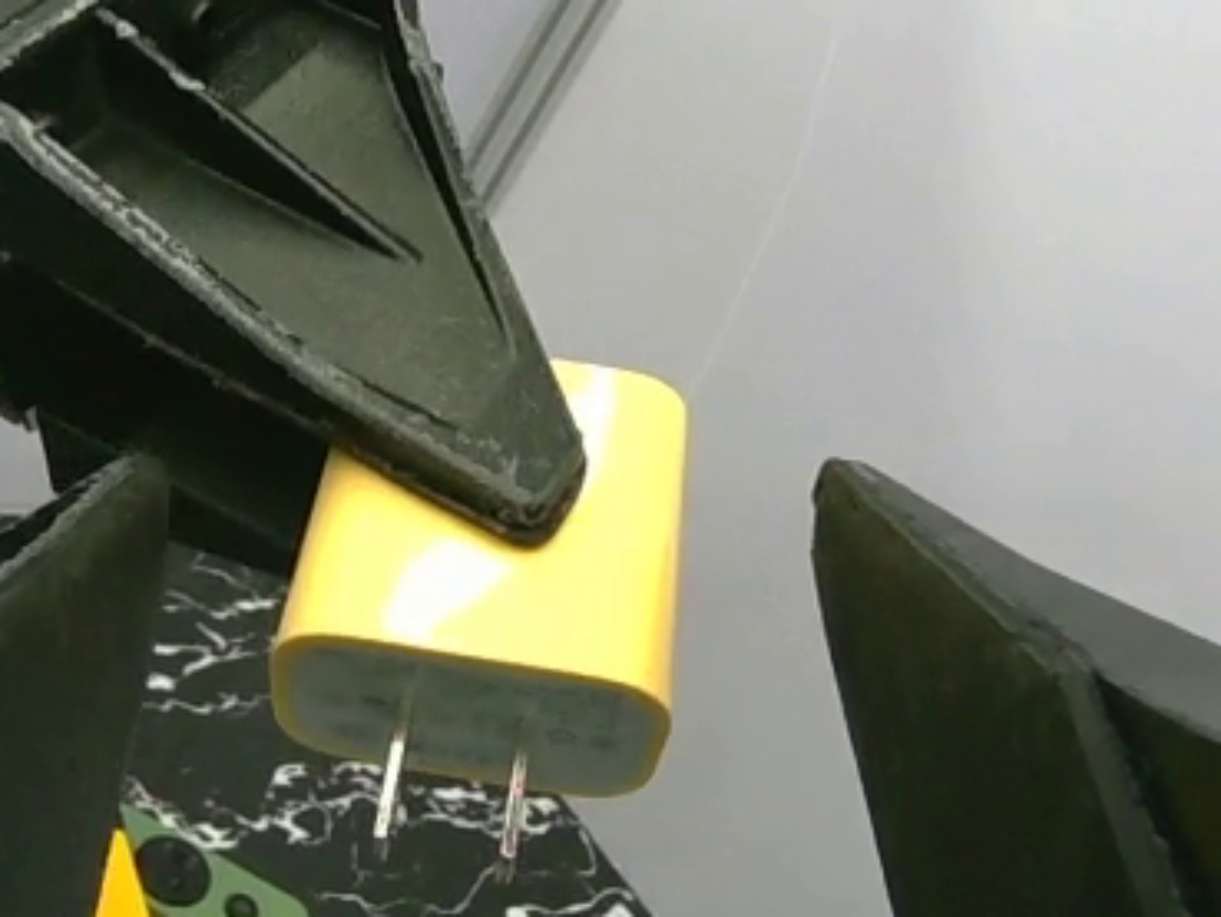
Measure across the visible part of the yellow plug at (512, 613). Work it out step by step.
True size ≈ 3.9 cm
Edge pixels: (289, 600), (672, 623)
Size in pixels = √((672 - 289)² + (623 - 600)²) = 384 px
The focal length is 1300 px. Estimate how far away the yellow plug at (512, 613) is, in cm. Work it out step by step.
Distance = focal length · true size / size in pixels = 1300 · 3.9 / 384 = 13.2 cm
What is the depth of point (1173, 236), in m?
0.617
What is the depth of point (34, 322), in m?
0.175
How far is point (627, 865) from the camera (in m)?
0.781
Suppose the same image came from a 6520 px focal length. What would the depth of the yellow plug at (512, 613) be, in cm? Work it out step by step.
Distance = focal length · true size / size in pixels = 6520 · 3.9 / 384 = 66.2 cm
